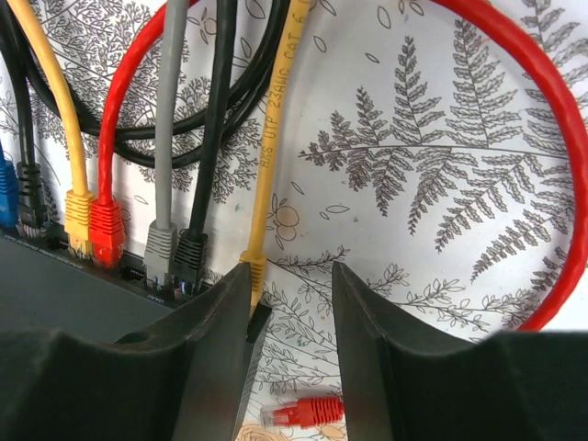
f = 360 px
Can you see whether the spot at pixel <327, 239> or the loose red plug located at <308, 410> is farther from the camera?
The loose red plug located at <308, 410> is more distant.
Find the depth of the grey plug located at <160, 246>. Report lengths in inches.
Roughly 6.3 in.
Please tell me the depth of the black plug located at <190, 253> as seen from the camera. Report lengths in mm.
158 mm, roughly.
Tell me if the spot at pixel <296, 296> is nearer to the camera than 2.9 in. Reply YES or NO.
NO.
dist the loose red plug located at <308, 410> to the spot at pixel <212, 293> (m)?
Best guess: 0.118 m.
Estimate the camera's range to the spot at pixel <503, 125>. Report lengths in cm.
I'd say 11.6 cm.
